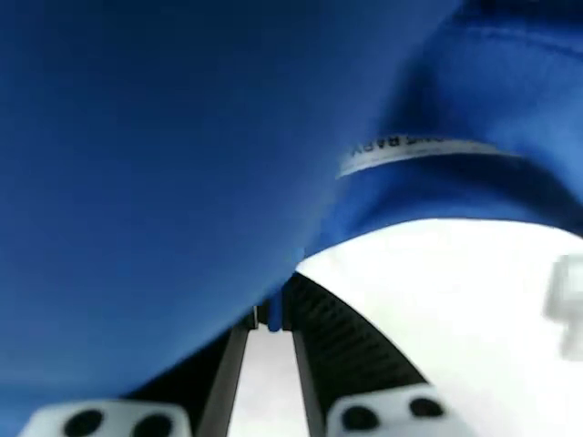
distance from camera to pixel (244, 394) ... 147 mm
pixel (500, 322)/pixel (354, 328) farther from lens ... Pixel (500, 322)
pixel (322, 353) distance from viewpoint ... 92 mm
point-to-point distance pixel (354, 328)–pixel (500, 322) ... 63 mm
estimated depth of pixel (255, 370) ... 143 mm
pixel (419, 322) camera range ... 135 mm
